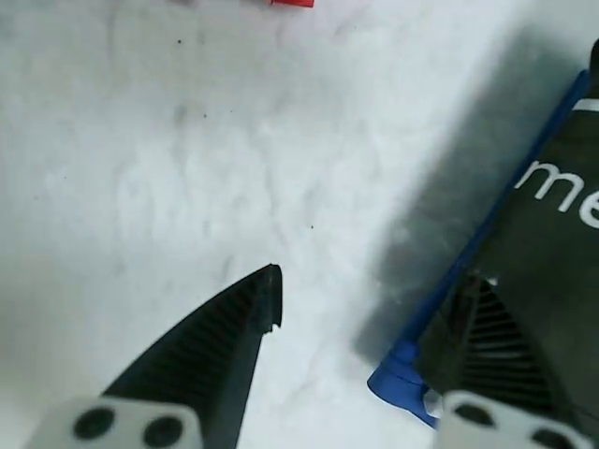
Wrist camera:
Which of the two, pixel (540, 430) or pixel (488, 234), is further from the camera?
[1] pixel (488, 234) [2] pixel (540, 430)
[1]
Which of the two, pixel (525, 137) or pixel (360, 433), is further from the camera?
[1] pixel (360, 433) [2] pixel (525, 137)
[1]
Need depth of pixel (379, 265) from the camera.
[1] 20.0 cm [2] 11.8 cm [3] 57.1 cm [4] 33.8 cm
[1]
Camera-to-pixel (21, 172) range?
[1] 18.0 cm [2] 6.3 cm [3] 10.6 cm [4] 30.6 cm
[1]
